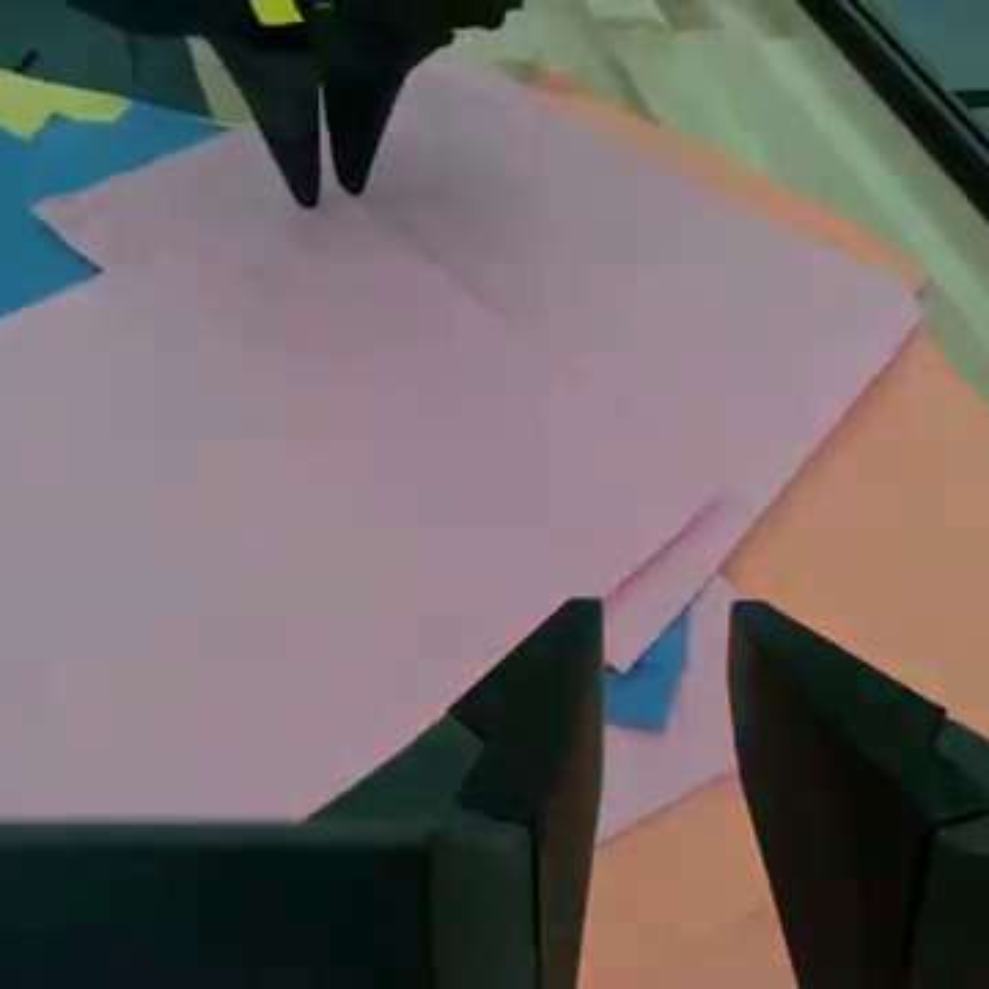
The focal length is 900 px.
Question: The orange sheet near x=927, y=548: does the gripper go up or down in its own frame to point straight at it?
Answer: down

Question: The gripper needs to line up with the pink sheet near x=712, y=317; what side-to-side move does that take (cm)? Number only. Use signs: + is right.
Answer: 4

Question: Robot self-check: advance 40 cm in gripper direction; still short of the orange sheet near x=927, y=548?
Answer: no

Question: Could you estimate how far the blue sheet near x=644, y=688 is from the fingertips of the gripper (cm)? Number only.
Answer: 17

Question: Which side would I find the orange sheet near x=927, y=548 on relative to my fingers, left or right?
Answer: right

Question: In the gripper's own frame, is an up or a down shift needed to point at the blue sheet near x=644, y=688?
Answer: down

